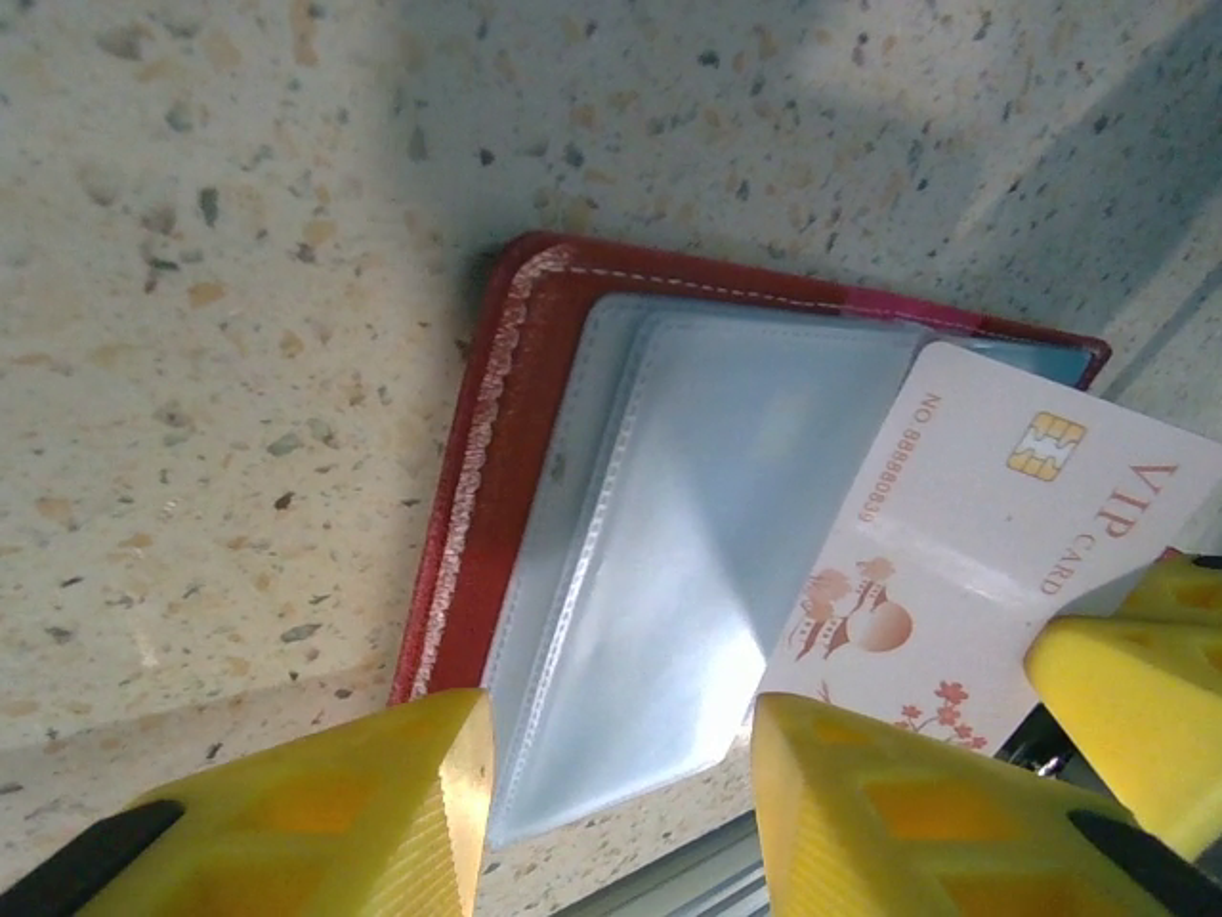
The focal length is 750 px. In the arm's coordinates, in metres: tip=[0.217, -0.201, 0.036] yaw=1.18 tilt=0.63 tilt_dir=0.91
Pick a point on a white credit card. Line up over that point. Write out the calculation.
White credit card: pixel (1012, 501)
Spot straight below the gripper: (552, 643)
Error right in the image ≈ 0.085 m
Error up in the image ≈ -0.003 m
Image right, in the arm's axes = (cos(yaw), sin(yaw)) = (cos(1.18), sin(1.18)) = (0.381, 0.925)
Image up, in the arm's axes = (-sin(yaw), cos(yaw)) = (-0.925, 0.381)
Move = error right * image right + error up * image up = 0.085 * (0.381, 0.925) + (-0.003) * (-0.925, 0.381) = (0.035, 0.077) m
Goal = tip + move = (0.217, -0.201) + (0.035, 0.077) = (0.252, -0.124) m
Distance to move = sqrt(0.035^2 + 0.077^2) = 0.085 m
Lined up before moving (within 0.02 m)? 0.085 >= 0.02, so no
